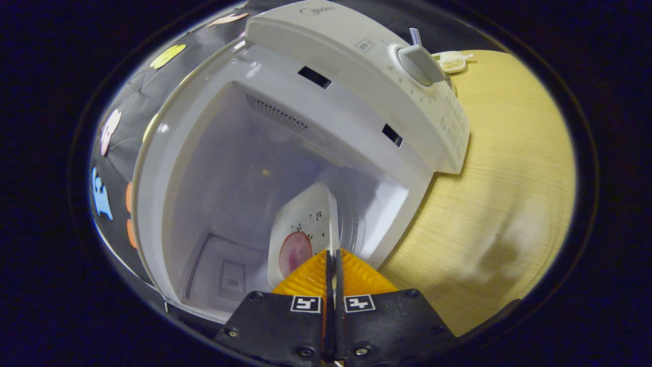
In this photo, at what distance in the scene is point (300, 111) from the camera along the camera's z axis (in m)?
0.097

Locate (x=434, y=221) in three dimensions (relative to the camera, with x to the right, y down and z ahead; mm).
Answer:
(121, 43, 150)

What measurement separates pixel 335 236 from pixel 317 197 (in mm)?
70

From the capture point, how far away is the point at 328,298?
0.069 meters

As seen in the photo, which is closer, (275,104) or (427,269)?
(275,104)

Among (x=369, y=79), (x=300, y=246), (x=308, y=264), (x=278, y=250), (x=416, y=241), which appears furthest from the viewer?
(x=278, y=250)

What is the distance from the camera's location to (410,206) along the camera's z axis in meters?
0.156

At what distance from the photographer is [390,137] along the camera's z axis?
0.126 m

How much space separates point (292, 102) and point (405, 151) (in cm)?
10.8

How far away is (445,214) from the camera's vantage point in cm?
14.2

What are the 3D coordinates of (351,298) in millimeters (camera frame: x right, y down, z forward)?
(12, 62, 62)

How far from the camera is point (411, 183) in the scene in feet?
0.492

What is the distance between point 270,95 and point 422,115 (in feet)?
0.366

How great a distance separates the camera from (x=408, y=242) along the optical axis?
0.541 feet

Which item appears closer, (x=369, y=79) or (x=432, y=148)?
(x=369, y=79)

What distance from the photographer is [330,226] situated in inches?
6.17

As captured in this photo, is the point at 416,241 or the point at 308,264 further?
the point at 416,241

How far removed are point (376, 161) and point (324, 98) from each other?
0.070 metres

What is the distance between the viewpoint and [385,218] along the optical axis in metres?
0.161

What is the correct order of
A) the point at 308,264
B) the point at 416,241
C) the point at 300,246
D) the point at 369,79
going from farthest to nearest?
the point at 300,246 > the point at 416,241 > the point at 308,264 > the point at 369,79

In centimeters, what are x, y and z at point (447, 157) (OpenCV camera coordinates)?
(12.0, -3.5, 12.7)

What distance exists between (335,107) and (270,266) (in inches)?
9.54

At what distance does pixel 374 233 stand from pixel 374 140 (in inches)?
4.23
